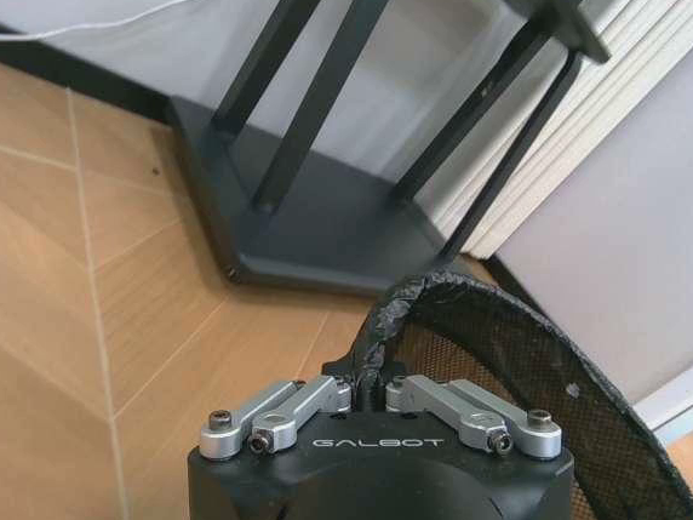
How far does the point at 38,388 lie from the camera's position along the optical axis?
0.427 m

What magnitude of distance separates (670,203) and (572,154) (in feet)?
0.894

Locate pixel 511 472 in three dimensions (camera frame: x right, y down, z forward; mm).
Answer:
(47, 60, 136)

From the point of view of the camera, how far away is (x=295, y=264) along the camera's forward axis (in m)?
0.689

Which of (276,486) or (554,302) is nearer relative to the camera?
(276,486)

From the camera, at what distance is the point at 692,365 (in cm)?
115.9

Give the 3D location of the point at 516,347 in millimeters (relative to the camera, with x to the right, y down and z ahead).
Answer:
(101, 52, 286)

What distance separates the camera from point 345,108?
1093 millimetres

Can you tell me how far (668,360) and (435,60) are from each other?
36.83 inches

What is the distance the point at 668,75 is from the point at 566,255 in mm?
540

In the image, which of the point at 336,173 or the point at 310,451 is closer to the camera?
the point at 310,451

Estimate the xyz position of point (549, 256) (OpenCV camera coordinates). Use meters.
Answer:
(0.611, -0.011, 1.446)

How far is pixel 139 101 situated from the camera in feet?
2.871

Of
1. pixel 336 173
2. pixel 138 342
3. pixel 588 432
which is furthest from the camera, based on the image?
pixel 336 173

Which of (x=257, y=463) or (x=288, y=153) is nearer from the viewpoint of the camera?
(x=257, y=463)

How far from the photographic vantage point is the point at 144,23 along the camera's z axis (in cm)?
79.4

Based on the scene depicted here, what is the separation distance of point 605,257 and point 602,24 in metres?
0.607

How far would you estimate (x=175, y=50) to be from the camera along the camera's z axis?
84.5 centimetres

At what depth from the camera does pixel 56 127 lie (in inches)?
28.24

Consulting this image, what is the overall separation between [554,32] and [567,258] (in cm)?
69.2

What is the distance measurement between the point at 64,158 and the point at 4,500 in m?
0.485

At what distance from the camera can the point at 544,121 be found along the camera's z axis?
1000mm

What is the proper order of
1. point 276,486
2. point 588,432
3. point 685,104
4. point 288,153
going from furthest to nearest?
point 685,104 → point 288,153 → point 588,432 → point 276,486
